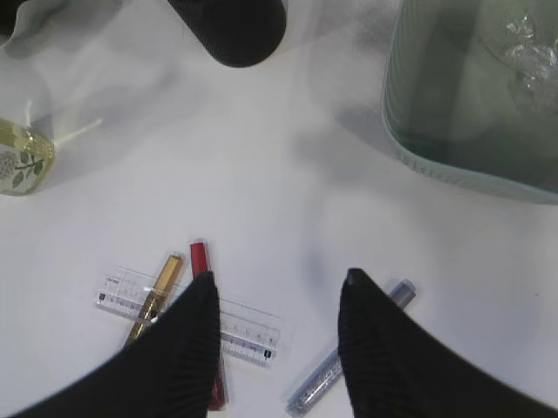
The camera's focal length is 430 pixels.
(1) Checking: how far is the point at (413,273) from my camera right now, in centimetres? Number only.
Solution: 32.5
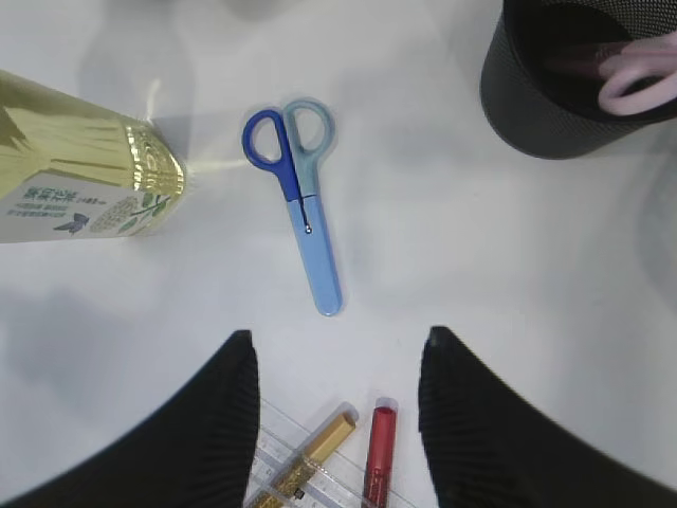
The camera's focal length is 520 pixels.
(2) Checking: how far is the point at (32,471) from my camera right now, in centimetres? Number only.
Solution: 33.4
